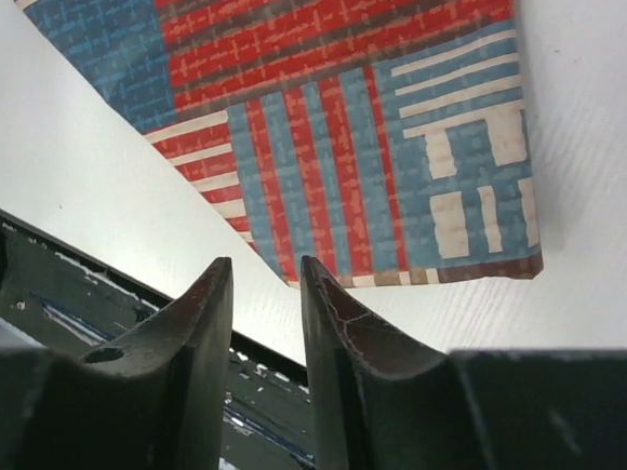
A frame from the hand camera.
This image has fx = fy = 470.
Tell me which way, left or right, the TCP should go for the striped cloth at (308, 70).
Right.
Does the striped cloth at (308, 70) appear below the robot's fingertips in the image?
No.
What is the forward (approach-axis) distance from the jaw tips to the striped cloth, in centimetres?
14.0 cm.
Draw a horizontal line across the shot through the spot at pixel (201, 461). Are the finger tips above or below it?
Above.
